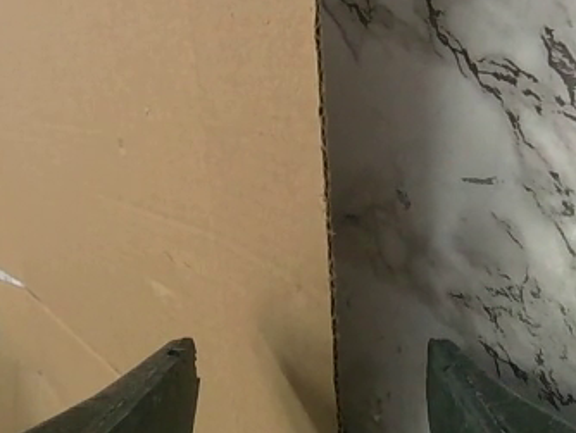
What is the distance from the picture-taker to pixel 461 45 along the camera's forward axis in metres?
0.15

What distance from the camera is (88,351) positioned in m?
0.31

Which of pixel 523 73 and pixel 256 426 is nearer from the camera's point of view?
pixel 523 73

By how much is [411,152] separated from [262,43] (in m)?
0.04

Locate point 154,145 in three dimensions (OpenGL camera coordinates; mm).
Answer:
(-40, 21, -209)

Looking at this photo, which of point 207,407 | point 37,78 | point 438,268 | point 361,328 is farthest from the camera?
point 37,78

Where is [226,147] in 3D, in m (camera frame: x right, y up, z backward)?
(-0.015, 0.017, -0.173)

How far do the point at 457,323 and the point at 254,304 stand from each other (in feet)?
0.18

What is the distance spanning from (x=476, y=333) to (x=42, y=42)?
21.1 cm

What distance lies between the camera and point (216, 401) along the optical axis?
20.5 centimetres

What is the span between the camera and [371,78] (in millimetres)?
172

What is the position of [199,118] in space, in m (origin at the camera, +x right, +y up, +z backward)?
(-0.023, 0.026, -0.183)

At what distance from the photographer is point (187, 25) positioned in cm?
18.0

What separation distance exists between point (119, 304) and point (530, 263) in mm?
174

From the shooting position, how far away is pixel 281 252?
15.9 cm

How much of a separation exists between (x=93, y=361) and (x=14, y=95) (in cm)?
12.4

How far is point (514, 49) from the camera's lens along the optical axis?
13.6 cm

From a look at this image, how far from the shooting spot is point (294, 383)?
0.544 feet

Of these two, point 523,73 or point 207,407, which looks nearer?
point 523,73

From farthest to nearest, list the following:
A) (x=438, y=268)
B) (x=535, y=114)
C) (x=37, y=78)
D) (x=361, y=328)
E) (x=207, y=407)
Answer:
(x=37, y=78) → (x=207, y=407) → (x=361, y=328) → (x=438, y=268) → (x=535, y=114)

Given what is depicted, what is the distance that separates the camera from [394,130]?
16.5cm

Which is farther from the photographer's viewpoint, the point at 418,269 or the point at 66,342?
the point at 66,342

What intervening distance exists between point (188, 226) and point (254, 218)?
0.04 m
